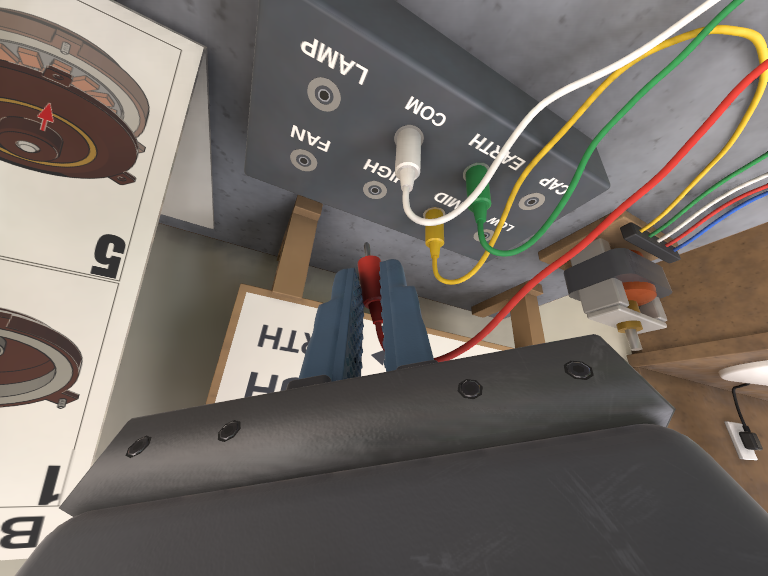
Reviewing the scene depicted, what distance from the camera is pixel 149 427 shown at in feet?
0.220

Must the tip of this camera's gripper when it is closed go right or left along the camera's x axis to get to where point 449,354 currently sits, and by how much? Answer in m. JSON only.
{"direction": "right", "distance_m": 0.036}

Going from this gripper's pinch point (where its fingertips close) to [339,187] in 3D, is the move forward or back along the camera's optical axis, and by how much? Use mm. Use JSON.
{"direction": "forward", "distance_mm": 44}

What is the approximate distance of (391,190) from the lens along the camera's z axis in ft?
0.644

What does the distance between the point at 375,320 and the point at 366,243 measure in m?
0.048

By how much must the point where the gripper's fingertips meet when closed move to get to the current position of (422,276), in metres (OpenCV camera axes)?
(0.058, -0.012, 0.239)

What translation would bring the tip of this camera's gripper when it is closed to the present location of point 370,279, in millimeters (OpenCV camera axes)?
(0, -1, -3)

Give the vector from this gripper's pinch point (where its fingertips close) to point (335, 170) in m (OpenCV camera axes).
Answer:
(-0.024, -0.070, 0.032)

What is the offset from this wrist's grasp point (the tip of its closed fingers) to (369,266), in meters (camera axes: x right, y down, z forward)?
(-0.001, -0.007, 0.000)

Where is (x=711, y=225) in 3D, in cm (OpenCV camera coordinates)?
(28.6, -5.5, 25.6)

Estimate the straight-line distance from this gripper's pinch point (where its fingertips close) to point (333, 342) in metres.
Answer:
0.059

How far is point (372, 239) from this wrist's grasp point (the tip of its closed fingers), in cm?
17.9

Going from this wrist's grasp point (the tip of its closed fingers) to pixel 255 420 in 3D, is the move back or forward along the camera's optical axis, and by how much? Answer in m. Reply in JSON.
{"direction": "back", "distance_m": 0.090}

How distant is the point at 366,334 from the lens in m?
0.270

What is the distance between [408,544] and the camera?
3.9cm

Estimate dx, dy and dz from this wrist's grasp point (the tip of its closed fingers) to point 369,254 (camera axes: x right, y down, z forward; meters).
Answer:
(-0.002, -0.015, 0.010)

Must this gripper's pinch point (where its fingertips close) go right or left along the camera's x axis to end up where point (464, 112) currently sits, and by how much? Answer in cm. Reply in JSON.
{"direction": "right", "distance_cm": 4.7}

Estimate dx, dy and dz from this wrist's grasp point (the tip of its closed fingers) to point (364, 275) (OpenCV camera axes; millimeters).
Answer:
(-4, -3, -1)
